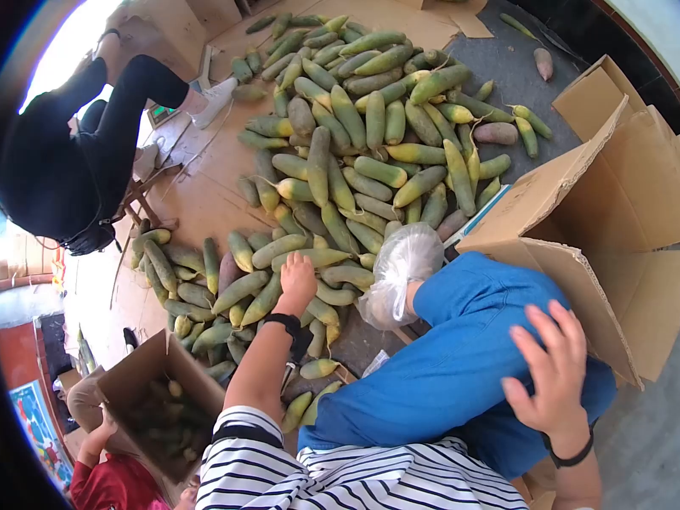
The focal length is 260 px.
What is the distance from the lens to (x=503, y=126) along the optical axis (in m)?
0.630

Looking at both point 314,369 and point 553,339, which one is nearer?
point 553,339

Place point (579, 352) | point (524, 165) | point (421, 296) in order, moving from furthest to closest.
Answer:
1. point (524, 165)
2. point (421, 296)
3. point (579, 352)

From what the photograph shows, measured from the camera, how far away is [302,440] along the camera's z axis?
36.0 cm

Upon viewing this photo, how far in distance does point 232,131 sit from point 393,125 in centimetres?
59.0

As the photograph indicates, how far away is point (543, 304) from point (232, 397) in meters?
0.376

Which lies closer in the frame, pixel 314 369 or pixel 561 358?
pixel 561 358

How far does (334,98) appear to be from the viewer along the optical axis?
24.64 inches

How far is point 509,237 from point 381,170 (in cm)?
39.6

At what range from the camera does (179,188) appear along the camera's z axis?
2.828ft

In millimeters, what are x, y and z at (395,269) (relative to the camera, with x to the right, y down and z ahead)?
(124, 32, 581)

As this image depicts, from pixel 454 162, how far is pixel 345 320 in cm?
54.0

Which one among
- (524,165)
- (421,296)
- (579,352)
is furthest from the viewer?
(524,165)

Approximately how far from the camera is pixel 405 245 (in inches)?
23.19

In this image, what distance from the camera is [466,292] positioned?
0.299 m

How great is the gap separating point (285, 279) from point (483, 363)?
15.86 inches

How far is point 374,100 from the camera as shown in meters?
0.613

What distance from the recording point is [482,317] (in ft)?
0.821

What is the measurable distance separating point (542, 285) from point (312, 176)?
0.560m

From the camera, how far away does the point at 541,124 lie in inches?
24.70

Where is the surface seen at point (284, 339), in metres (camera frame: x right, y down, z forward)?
(-0.090, 0.130, 0.392)

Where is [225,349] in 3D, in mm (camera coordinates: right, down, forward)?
(-406, 313, 797)
